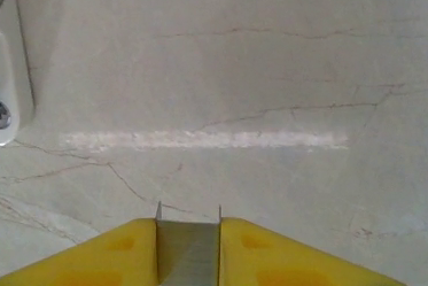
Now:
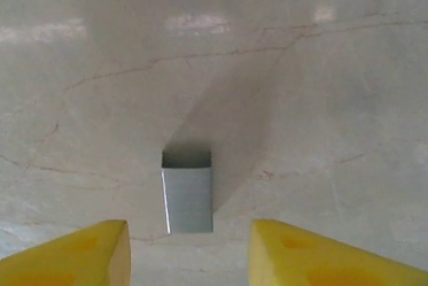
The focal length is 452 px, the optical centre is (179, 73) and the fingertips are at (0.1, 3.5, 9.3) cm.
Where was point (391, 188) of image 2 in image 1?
out of view
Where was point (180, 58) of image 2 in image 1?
[286, 109]
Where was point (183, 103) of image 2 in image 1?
[287, 151]
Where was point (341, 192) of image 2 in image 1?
out of view
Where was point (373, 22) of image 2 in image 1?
out of view
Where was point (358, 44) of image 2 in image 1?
out of view
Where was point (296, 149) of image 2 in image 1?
[393, 207]
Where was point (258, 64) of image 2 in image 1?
[353, 118]
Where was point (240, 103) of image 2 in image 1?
[337, 155]
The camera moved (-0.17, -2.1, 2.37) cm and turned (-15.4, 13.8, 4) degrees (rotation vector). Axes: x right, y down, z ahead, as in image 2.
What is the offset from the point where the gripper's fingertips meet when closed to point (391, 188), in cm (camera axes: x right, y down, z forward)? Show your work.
Same point in image 1: out of view, so can't triangulate
Depth by eye ≈ 12.0 cm
Right of the camera = (x − centre x) × depth / focal length = (391 − 179) × 12.0 / 452 = 5.6 cm
Down from the camera = (y − centre y) × depth / focal length = (188 − 73) × 12.0 / 452 = 3.1 cm
Offset = (right, down, depth) − fingertips = (5.6, 3.1, 12.0) − (0.1, 3.5, 9.3) = (5.5, -0.4, 2.7) cm
Is that point where the fingertips would close? no
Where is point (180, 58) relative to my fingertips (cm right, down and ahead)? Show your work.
Same point in image 1: (286, 109)
Lens distortion: small
Without the rotation = (286, 109) rotated by (15.4, -13.8, -4) degrees = (173, -17)
Parallax in y = -17 − 58 = -75 px
Pixels from centre = -17 − 73 = -90 px
Depth = (focal length × move down − pixels from centre × move ahead) / parallax = (452 × (-2.1) − (-90) × 2.37) / (-75) = (-949.2 − (-213.3)) / (-75) = -735.9 / (-75) = 9.8 cm
Right of the camera = (x − centre x) × depth / focal length = (180 − 179) × 9.8 / 452 = 0.0 cm
Down from the camera = (y − centre y) × depth / focal length = (58 − 73) × 9.8 / 452 = -0.3 cm
Offset = (right, down, depth) − fingertips = (0.0, -0.3, 9.8) − (0.1, 3.5, 9.3) = (-0.1, -3.8, 0.5) cm
Is that point where the fingertips would close? no
